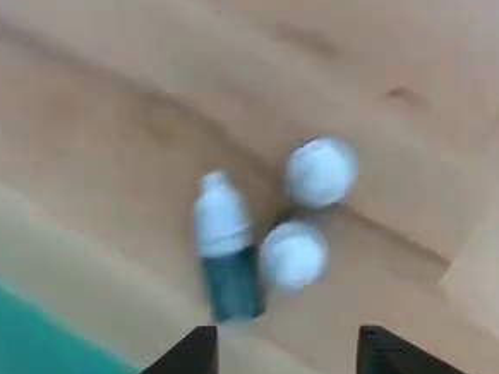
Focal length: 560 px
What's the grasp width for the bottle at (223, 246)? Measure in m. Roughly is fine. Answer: 0.02 m
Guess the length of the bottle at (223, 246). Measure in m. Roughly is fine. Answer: 0.05 m
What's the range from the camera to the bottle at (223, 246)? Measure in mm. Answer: 176 mm
